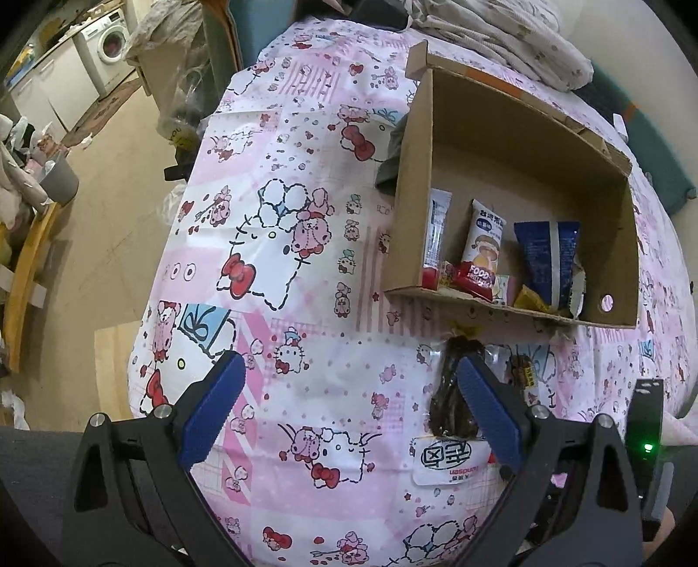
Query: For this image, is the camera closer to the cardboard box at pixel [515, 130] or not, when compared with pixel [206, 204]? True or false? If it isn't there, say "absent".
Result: true
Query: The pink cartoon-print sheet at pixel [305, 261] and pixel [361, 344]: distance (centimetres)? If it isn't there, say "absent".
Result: 8.8 cm
